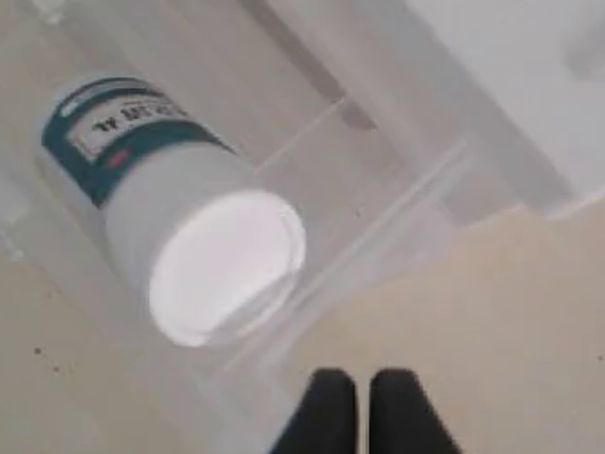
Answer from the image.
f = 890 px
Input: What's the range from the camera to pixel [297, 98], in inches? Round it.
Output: Looks like 17 inches.
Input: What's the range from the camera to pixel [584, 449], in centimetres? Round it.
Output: Maybe 42 centimetres.
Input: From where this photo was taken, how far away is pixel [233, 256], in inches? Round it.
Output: The depth is 8 inches.
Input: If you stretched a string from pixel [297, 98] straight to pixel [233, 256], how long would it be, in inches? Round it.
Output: About 9 inches, straight-line.
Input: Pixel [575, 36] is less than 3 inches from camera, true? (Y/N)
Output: N
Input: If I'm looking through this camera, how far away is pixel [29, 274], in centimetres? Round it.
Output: Pixel [29, 274] sits about 38 centimetres away.
